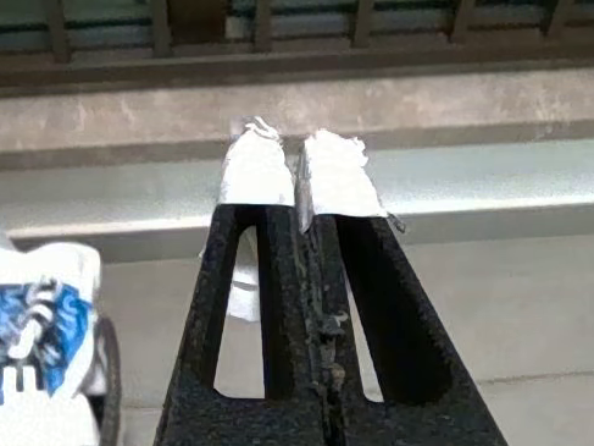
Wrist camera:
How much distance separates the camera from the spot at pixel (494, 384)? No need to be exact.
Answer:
1130 millimeters
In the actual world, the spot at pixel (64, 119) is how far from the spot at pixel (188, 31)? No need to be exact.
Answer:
200 millimeters
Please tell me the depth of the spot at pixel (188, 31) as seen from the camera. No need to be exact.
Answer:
1010 millimeters
